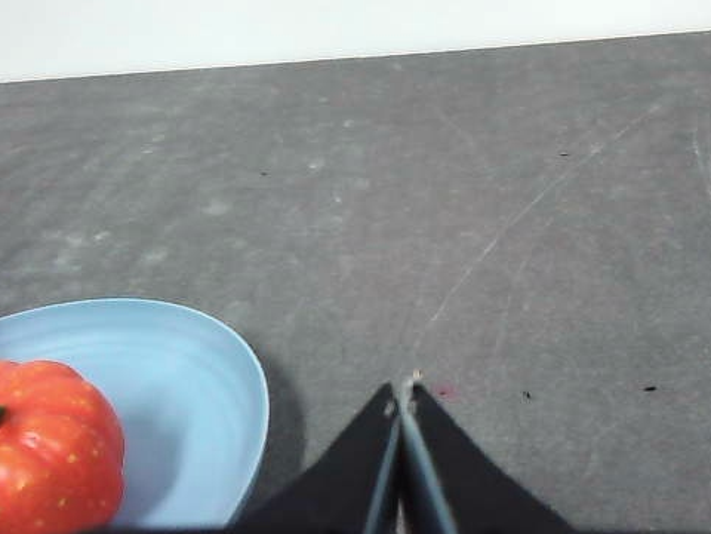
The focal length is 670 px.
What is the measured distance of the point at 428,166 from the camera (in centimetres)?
48.7

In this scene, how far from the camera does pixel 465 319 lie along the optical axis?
0.335 m

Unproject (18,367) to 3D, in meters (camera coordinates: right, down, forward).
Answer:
(-0.121, 0.036, 0.251)

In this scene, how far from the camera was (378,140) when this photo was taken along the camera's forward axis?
53.7cm

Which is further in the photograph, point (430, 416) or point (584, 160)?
point (584, 160)

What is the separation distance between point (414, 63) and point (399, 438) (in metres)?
0.643

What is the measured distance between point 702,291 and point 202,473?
0.834 feet

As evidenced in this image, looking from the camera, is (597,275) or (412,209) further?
(412,209)

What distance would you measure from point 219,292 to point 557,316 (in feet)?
0.608

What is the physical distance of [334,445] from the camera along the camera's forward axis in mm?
100

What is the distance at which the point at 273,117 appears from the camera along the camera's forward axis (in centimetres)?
60.4

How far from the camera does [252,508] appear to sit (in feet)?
0.848

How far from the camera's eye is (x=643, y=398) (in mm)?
277

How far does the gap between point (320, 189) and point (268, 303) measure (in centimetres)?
13.3

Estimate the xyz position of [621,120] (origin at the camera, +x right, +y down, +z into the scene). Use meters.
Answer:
(0.210, -0.115, 0.516)

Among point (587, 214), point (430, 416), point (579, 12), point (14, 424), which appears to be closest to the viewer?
point (430, 416)

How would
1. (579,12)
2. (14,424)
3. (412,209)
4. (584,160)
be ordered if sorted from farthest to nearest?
1. (579,12)
2. (584,160)
3. (412,209)
4. (14,424)

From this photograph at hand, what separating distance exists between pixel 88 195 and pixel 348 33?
35.4cm

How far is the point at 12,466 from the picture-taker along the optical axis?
215 millimetres

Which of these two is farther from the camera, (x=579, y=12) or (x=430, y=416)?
(x=579, y=12)

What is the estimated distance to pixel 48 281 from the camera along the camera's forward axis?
1.355 ft

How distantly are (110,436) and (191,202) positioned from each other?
0.257 m

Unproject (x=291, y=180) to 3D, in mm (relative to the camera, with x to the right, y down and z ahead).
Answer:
(-47, -63, 493)
